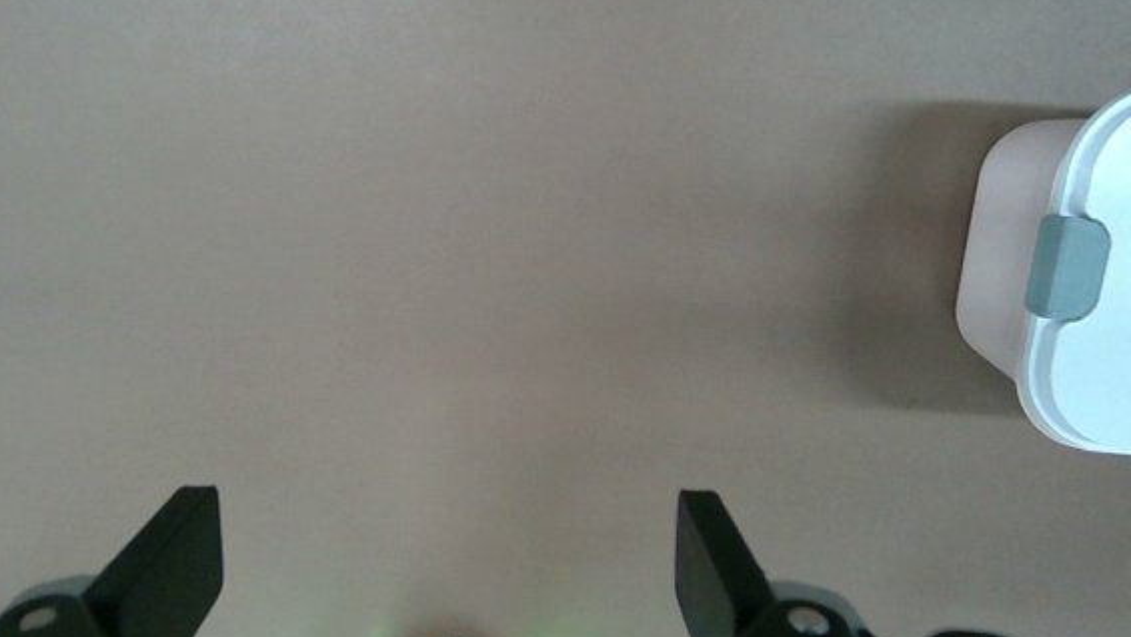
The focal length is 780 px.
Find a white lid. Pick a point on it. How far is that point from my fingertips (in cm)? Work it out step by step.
Where the fingertips would meet: pixel (448, 532), depth: about 16.4 cm
White lid: pixel (1075, 365), depth: about 49.1 cm
Ahead = object depth - fingertip depth = 49.1 - 16.4 = 32.7 cm
Right of the fingertips: about 38.0 cm
Down from the fingertips: about 1.8 cm
Distance = sqrt(ahead^2 + right^2 + down^2) = sqrt(32.7^2 + 38.0^2 + 1.8^2) = 50.2 cm
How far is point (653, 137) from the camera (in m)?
0.63
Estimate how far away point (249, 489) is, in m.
0.71
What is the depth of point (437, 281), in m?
0.66
